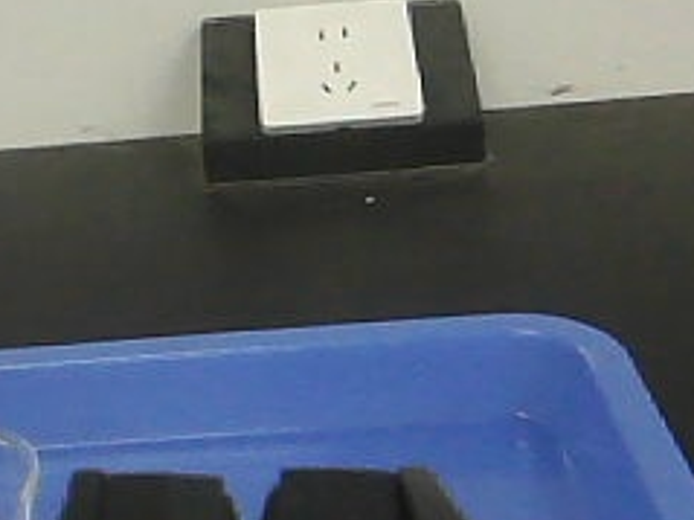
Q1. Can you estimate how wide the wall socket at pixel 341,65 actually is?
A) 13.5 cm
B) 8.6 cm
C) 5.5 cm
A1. B

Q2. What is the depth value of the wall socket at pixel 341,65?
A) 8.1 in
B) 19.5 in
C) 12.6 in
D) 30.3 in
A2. D

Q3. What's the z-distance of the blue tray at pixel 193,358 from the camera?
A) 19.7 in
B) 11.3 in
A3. A

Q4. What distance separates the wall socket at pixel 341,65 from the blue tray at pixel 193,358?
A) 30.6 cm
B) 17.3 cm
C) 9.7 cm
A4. A

